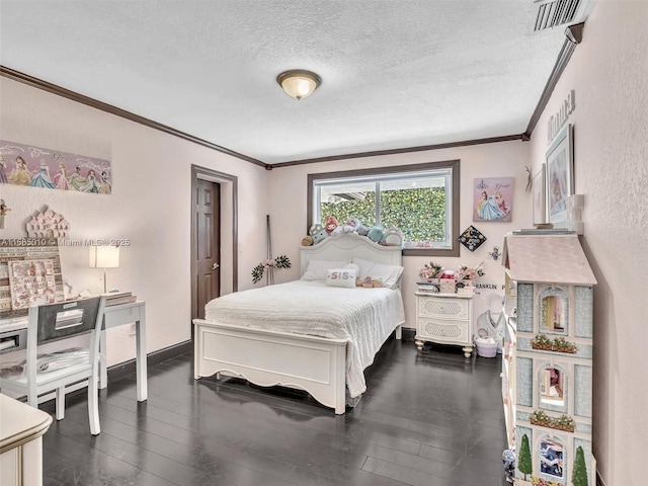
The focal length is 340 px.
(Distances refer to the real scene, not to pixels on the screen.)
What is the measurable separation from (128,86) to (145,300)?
2.02m

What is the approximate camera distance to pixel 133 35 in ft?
6.88

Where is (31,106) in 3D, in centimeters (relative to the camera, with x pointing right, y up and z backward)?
(-226, 105, -264)

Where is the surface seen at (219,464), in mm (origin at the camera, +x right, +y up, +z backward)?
(-609, -1286, -1989)

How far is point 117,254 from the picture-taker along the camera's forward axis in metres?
3.00

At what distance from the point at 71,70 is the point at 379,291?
3.39m

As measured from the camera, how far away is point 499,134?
3990mm

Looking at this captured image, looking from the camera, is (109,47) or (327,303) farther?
(327,303)

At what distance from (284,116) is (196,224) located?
184cm

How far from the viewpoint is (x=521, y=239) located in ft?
6.19

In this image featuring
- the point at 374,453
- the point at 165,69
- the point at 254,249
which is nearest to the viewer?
the point at 374,453

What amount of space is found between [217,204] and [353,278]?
87.7 inches

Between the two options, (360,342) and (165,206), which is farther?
(165,206)

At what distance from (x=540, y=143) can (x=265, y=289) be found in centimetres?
319

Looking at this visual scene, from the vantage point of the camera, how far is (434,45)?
2.20 m

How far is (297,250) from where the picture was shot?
210 inches

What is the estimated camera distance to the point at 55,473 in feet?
6.22

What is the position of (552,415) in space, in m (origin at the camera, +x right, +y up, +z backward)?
(1.12, -0.85, -1.68)

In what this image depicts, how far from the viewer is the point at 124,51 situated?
2.26 metres

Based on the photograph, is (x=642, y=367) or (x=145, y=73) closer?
(x=642, y=367)

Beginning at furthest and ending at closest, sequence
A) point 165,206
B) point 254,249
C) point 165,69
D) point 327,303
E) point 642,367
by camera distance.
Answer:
point 254,249 > point 165,206 > point 327,303 > point 165,69 > point 642,367

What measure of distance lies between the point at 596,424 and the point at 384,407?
1.34 metres

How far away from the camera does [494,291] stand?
163 inches
